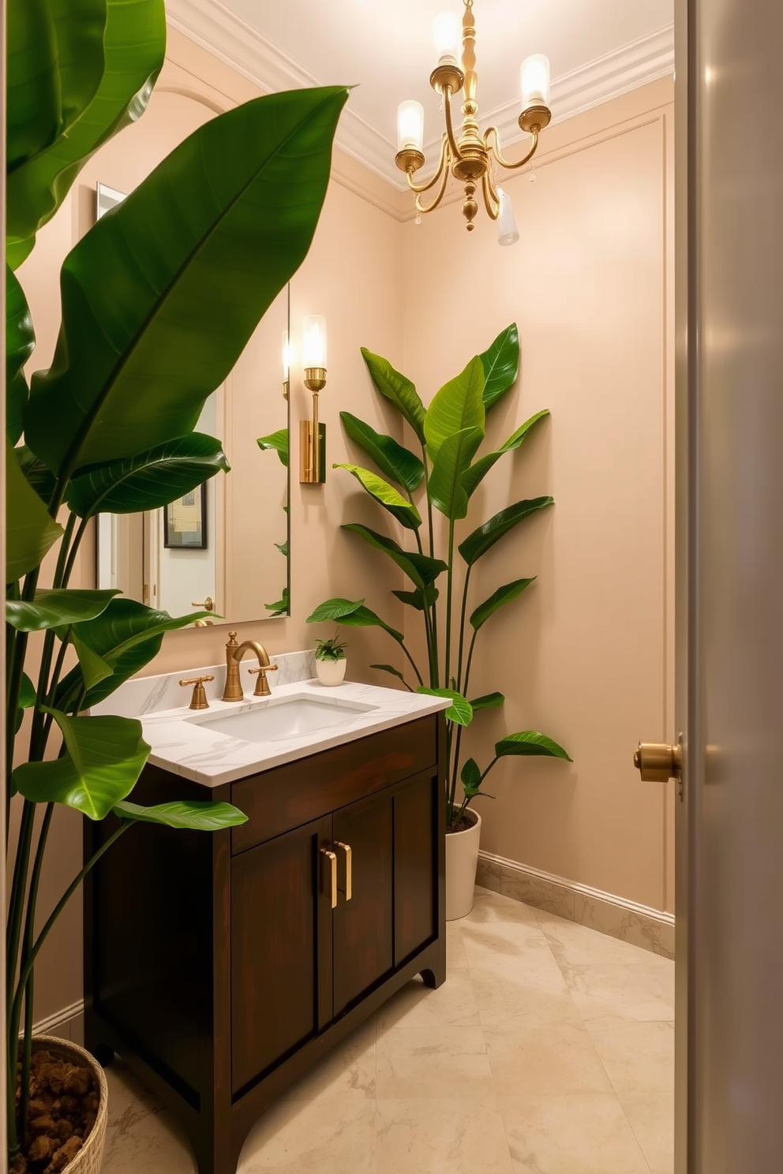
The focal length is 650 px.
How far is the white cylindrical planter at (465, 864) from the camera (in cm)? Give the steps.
Endpoints: (466, 809), (457, 919)
Real size ≈ 38.9 cm
Apparent size = √((466 - 457)² + (919 - 809)²) = 110 px
Depth = focal length × real size / apparent size = 650 × 38.9 / 110 = 229.9 cm
